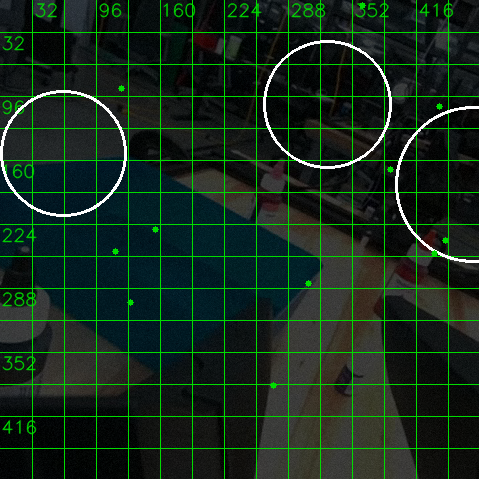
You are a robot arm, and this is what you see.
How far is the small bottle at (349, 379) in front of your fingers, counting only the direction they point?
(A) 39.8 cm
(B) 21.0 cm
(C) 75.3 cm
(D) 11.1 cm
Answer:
(B) 21.0 cm
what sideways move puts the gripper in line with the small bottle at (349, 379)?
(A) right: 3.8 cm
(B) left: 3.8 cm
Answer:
(A) right: 3.8 cm
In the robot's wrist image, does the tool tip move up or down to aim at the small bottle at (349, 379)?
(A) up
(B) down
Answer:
(B) down
